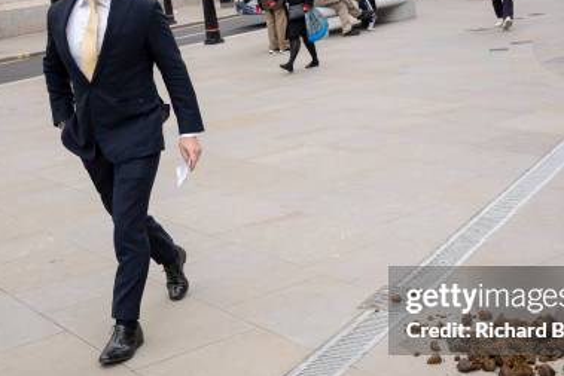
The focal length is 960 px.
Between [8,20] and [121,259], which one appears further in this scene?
[8,20]

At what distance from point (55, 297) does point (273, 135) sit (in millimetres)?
4028

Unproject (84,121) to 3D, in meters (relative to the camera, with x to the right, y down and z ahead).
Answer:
(-0.91, -0.31, 4.44)

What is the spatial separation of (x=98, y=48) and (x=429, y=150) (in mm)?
4007

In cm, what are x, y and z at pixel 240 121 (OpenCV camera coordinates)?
(-43, -70, 1000)

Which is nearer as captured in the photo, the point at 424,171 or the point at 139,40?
the point at 139,40

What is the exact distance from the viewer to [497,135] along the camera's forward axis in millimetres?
7999

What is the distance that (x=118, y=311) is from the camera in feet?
14.4

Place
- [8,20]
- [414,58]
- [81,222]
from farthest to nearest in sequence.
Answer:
[8,20] → [414,58] → [81,222]

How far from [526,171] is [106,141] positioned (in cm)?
349

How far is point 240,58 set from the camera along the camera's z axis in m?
15.8

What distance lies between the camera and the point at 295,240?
230 inches

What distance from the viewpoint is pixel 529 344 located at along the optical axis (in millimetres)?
4031

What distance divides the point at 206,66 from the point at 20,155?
234 inches

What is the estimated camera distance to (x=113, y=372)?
14.1 feet

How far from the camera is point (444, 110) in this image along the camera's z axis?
933 centimetres

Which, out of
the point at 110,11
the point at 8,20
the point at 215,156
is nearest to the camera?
the point at 110,11

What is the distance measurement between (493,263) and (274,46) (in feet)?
37.1

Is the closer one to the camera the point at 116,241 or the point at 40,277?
the point at 116,241

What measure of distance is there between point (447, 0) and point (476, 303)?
18.0 m

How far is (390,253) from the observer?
5.42 metres

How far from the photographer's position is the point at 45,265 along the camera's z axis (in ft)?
19.5

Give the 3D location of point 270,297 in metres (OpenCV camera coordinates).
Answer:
(-0.06, 0.57, 4.96)
